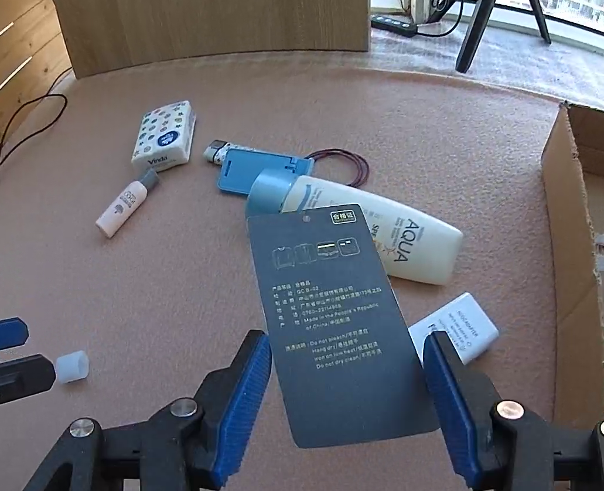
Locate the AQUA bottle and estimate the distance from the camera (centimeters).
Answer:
(391,238), 21.4 centimeters

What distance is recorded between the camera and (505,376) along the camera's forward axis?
0.582 feet

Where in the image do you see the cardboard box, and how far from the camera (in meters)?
[573,261], 0.167 meters

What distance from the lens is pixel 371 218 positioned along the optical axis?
0.219m

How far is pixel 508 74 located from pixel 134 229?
0.422 m

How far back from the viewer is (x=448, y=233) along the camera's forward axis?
8.23 inches

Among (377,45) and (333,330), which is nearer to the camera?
(333,330)

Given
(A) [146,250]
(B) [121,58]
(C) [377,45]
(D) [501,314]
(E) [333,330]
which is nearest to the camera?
(E) [333,330]

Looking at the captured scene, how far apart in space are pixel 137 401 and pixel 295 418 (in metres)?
0.158

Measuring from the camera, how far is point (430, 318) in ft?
0.610

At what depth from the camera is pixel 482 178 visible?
256 mm

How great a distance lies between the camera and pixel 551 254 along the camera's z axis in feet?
0.690

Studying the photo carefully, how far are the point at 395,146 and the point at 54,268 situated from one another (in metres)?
0.336

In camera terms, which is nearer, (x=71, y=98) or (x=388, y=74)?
(x=388, y=74)

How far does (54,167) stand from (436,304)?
18.41 inches

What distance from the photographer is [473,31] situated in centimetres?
31.2

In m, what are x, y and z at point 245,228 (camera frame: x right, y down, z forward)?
(-0.042, -0.013, 0.270)

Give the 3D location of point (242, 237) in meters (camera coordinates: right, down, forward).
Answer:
(-0.044, -0.006, 0.266)

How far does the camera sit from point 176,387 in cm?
21.3
